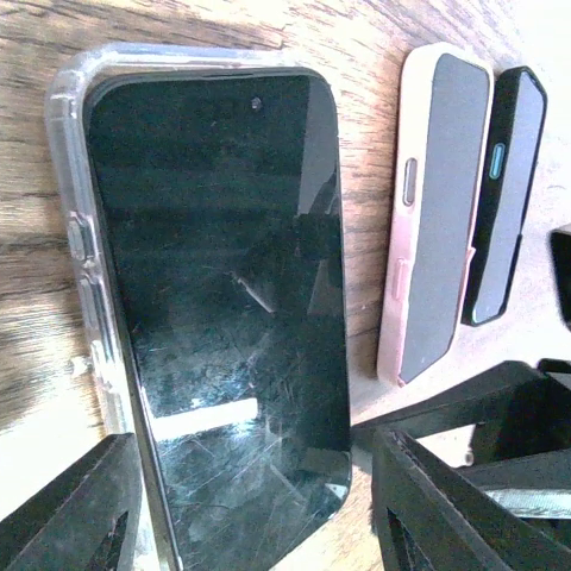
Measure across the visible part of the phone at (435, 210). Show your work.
Actual size ≈ 14.9 cm
Edges: (422, 372), (450, 44)
Size in the image = √((450 - 422)² + (372 - 44)²) = 329 px
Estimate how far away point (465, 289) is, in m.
0.273
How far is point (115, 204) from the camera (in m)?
0.094
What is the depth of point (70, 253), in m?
0.101
